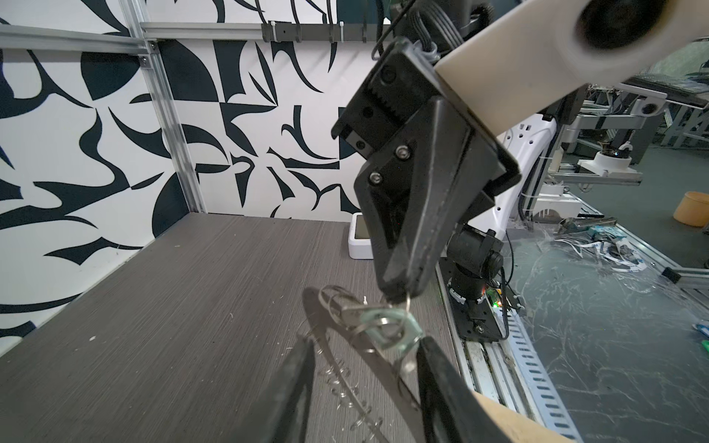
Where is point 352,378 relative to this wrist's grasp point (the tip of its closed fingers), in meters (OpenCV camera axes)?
(-0.015, 0.178, 0.270)

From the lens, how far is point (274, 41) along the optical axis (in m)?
0.576

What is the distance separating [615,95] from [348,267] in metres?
0.787

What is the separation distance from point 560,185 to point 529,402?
64.6 cm

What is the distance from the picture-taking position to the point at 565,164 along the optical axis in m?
1.131

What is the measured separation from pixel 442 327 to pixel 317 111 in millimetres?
565

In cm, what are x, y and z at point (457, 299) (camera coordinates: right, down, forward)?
(17.8, 15.6, 47.1)

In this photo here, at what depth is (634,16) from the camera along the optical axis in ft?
0.254

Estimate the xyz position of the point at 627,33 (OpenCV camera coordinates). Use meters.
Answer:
(0.086, -0.054, 0.080)

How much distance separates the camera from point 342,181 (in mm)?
752

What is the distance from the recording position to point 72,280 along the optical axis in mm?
497

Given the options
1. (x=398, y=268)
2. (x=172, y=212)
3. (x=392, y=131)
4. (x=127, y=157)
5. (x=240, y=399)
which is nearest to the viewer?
(x=398, y=268)

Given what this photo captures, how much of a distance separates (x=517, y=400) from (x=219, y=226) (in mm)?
745

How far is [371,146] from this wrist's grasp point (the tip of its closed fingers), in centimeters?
10.4

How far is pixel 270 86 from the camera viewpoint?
25.47 inches

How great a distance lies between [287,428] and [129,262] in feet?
2.359

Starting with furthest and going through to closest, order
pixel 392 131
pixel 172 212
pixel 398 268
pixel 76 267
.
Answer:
pixel 172 212, pixel 76 267, pixel 392 131, pixel 398 268

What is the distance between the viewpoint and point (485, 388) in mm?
354

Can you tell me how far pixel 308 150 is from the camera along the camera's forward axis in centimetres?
71.7

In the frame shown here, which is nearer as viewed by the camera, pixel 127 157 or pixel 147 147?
pixel 127 157

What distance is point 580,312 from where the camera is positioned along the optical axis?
46.6 cm

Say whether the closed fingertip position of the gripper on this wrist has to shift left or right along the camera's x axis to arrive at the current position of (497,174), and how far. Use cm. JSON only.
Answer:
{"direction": "right", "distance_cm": 7.9}

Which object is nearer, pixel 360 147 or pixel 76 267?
pixel 360 147

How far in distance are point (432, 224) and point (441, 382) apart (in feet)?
0.152

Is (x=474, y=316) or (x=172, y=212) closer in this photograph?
(x=474, y=316)

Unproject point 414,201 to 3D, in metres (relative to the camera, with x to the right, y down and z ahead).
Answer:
(0.020, -0.004, 0.097)

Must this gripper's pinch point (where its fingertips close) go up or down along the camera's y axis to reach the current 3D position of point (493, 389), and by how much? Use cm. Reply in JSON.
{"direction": "down", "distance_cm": 18.6}
